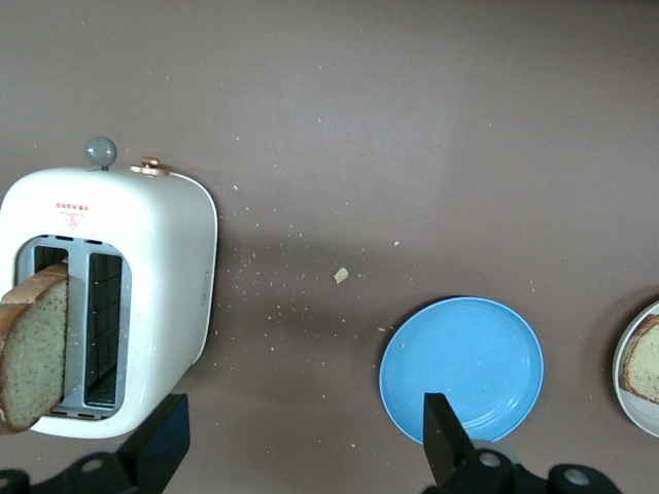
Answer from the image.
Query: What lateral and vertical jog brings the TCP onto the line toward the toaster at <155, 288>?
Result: left by 12.9 cm, up by 2.0 cm
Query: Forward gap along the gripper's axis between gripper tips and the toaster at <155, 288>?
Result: 15.1 cm
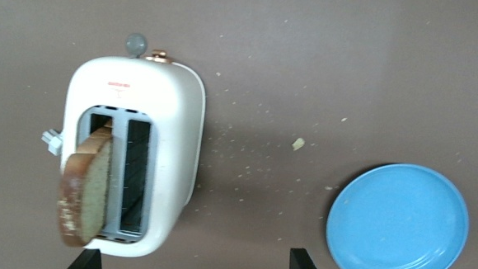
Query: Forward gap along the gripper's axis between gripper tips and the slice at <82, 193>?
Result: 12.1 cm
